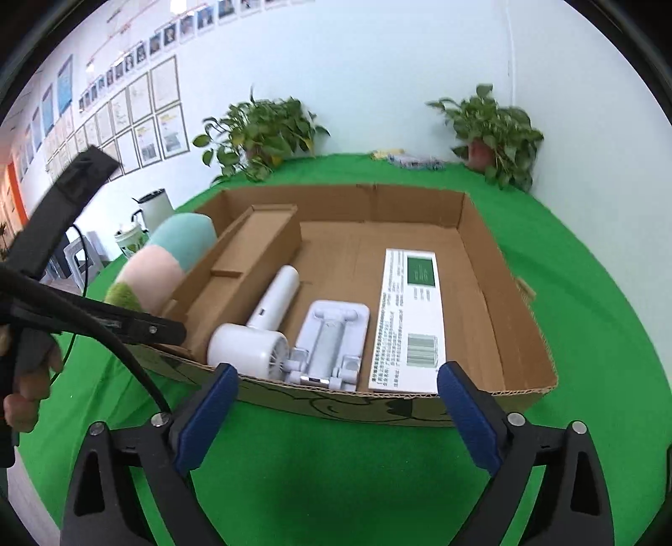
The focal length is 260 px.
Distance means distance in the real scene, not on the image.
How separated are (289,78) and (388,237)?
1012 mm

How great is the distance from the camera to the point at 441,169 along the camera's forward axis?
824mm

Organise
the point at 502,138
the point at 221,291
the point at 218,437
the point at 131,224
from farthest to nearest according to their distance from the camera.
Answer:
the point at 502,138 → the point at 131,224 → the point at 221,291 → the point at 218,437

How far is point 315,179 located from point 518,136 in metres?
0.721

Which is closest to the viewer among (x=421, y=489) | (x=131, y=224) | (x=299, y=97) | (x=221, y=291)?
(x=421, y=489)

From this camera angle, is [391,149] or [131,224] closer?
[131,224]

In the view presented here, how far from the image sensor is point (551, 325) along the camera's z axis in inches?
10.02

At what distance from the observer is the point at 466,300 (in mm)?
293

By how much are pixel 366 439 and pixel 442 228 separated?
36.2 centimetres

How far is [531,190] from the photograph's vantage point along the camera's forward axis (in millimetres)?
691

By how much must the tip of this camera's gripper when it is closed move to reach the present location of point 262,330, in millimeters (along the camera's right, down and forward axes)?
(-65, -3, 85)

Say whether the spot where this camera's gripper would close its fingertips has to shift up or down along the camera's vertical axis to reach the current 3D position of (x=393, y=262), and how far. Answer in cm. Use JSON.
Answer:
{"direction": "up", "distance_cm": 6.8}

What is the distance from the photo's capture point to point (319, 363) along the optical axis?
0.215 m

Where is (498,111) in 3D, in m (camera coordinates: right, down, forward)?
(0.588, -0.655, 0.628)

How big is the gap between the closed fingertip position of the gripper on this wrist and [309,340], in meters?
0.114

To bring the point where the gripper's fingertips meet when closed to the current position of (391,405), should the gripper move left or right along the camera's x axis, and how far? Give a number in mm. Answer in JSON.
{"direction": "right", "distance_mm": 34}

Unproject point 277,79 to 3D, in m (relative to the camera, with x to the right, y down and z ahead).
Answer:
(-0.269, -0.955, 0.854)

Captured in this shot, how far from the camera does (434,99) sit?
80.6 centimetres

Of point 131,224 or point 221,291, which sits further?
point 131,224

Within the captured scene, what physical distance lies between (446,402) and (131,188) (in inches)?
85.39

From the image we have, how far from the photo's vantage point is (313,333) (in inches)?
9.65

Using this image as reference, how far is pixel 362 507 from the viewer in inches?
5.64

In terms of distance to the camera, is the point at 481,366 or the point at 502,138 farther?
the point at 502,138

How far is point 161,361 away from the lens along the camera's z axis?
7.51 inches

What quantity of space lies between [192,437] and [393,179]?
2.508 ft

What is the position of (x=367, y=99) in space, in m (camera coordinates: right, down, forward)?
(0.128, -0.811, 0.872)

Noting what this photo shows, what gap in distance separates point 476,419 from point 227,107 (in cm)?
143.6
